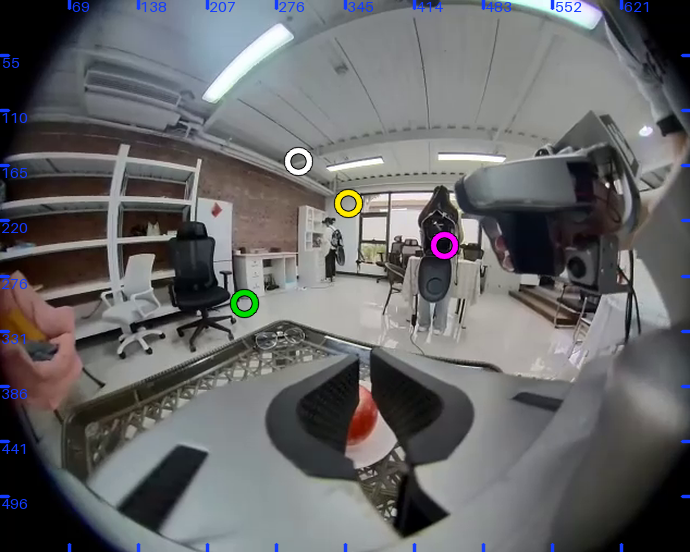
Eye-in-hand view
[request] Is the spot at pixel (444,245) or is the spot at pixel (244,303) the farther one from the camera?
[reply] The spot at pixel (244,303).
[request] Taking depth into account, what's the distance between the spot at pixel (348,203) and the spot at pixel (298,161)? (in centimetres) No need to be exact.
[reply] Approx. 174 cm.
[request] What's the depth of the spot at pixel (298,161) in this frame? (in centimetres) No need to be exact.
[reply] Approx. 268 cm.
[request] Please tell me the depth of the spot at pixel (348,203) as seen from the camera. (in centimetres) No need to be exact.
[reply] Approx. 410 cm.
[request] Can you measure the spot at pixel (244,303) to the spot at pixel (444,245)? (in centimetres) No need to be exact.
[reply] Approx. 252 cm.
